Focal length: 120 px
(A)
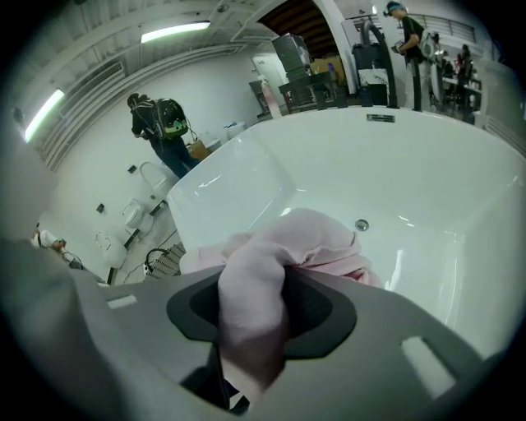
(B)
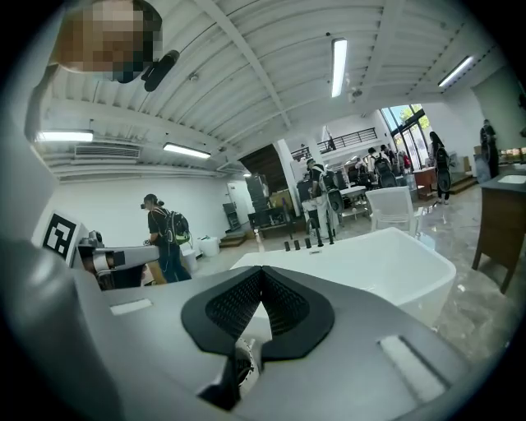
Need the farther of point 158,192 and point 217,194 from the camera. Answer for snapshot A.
Point 158,192.
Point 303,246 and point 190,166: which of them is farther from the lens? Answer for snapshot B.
Point 190,166.
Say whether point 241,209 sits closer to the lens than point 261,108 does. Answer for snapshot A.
Yes.
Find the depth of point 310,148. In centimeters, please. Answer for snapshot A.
58.9 cm.
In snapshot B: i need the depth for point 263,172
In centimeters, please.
446.0 cm.
